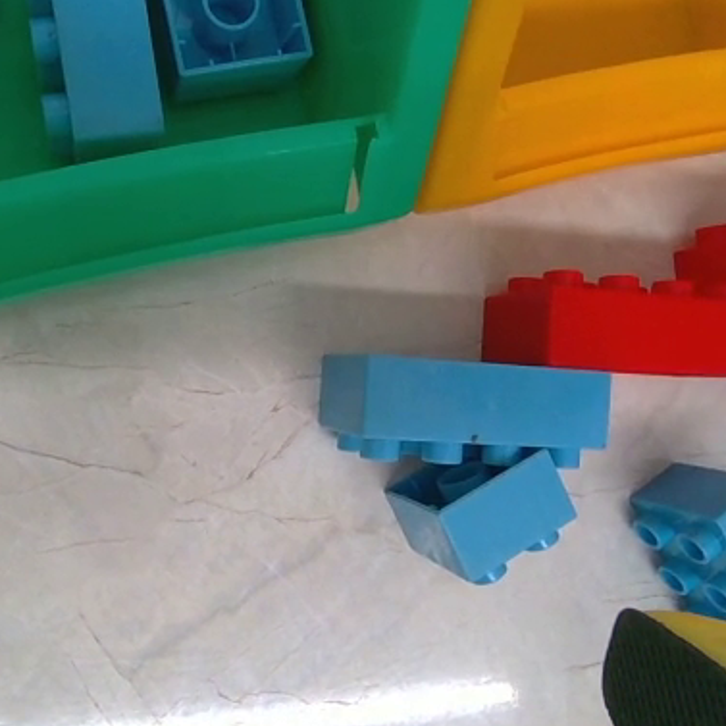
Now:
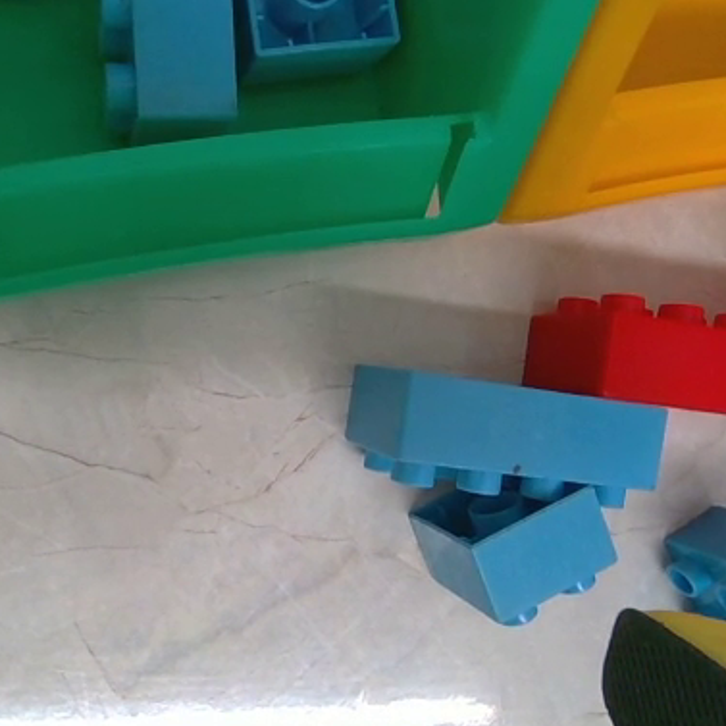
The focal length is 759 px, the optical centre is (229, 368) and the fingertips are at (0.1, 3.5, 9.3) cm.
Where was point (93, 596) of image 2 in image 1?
[95, 587]
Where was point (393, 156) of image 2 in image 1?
[313, 160]
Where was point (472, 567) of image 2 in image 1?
[441, 532]
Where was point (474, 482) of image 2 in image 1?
[437, 453]
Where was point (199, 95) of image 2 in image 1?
[127, 115]
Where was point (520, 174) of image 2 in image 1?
[426, 167]
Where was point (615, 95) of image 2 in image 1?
[501, 90]
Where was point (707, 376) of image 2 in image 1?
[646, 340]
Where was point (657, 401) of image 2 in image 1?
[602, 367]
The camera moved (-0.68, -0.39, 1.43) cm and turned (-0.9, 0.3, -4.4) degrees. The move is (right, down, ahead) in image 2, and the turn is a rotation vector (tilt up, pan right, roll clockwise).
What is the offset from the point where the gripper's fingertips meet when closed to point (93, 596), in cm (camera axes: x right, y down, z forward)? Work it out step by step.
In image 1: (95, 587)
Lens distortion: small
Without the rotation = (95, 587) rotated by (0.9, -0.3, 4.4) degrees = (76, 563)
Parallax in y = 563 − 596 = -33 px
Pixels from centre = 563 − 368 = 195 px
Depth = (focal length × move down − pixels from centre × move ahead) / parallax = (759 × (-0.39) − 195 × 1.43) / (-33) = (-296.01 − 278.85) / (-33) = -574.86 / (-33) = 17.4 cm
Right of the camera = (x − centre x) × depth / focal length = (93 − 229) × 17.4 / 759 = -3.1 cm
Down from the camera = (y − centre y) × depth / focal length = (596 − 368) × 17.4 / 759 = 5.2 cm
From the fingertips = (right, down, depth) − fingertips = (-3.1, 5.2, 17.4) − (0.1, 3.5, 9.3) = (-3.2, 1.7, 8.1) cm
If I closed now, would that point be between the fingertips? no
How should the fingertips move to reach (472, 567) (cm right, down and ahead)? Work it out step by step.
In image 1: (441, 532)
Lens distortion: small
Without the rotation = (441, 532) rotated by (0.9, -0.3, 4.4) degrees = (423, 535)
Parallax in x = 423 − 472 = -49 px
Pixels from centre = 423 − 229 = 194 px
Depth = (focal length × move right − pixels from centre × move ahead) / parallax = (759 × (-0.68) − 194 × 1.43) / (-49) = (-516.12 − 277.42) / (-49) = -793.54 / (-49) = 16.2 cm
Right of the camera = (x − centre x) × depth / focal length = (472 − 229) × 16.2 / 759 = 5.2 cm
Down from the camera = (y − centre y) × depth / focal length = (567 − 368) × 16.2 / 759 = 4.2 cm
From the fingertips = (right, down, depth) − fingertips = (5.2, 4.2, 16.2) − (0.1, 3.5, 9.3) = (5.1, 0.7, 6.9) cm
If I closed now, would that point be between the fingertips? no
